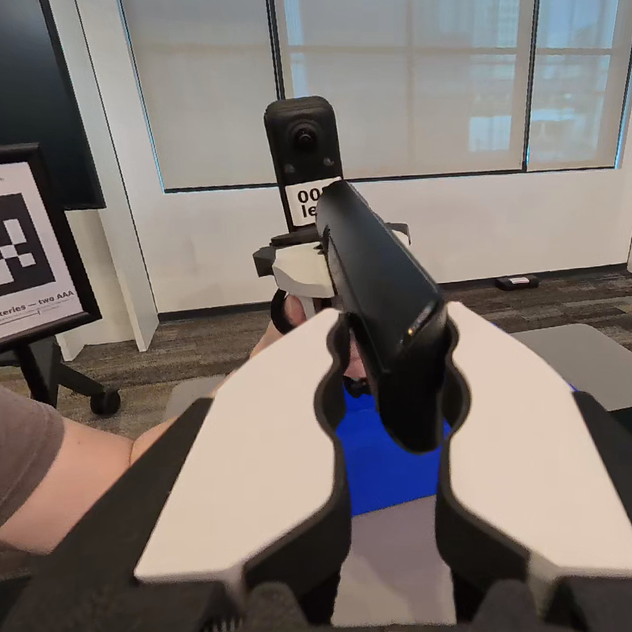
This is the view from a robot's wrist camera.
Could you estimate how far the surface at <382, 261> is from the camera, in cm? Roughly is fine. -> Close to 14 cm.
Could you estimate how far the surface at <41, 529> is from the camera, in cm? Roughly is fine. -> Close to 40 cm.
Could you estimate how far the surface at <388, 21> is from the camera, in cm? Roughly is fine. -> Close to 266 cm.
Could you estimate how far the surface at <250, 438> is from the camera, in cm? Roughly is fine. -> Close to 9 cm.
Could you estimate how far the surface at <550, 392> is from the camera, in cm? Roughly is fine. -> Close to 9 cm.
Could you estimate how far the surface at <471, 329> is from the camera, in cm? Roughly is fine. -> Close to 11 cm.
